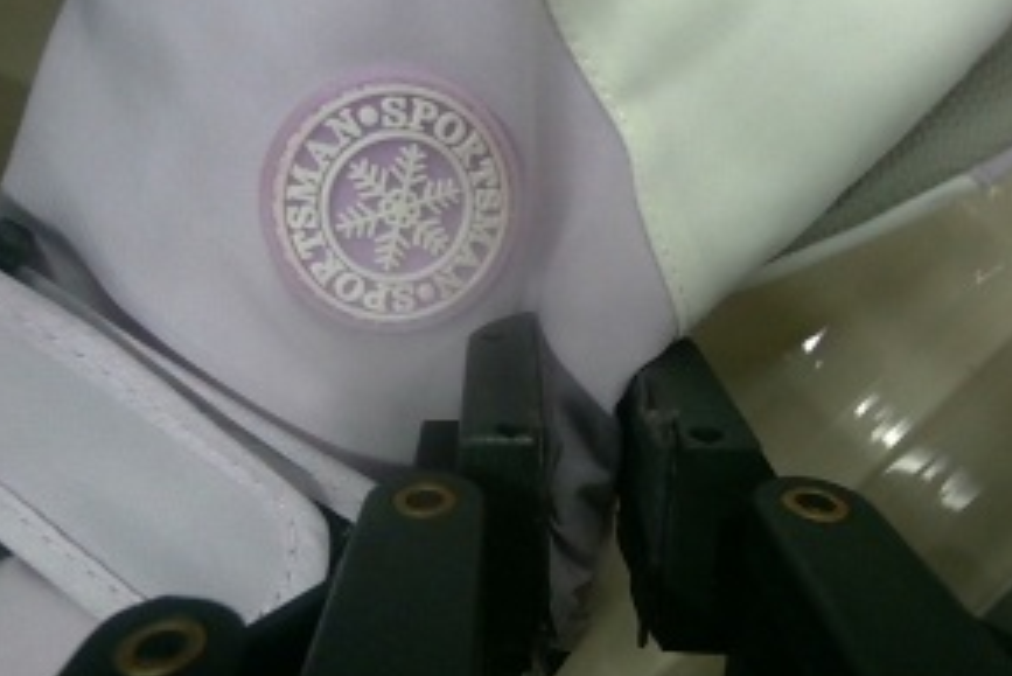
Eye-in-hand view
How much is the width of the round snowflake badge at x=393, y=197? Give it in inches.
1.1 inches.
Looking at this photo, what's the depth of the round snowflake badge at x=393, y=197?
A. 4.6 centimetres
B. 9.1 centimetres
B.
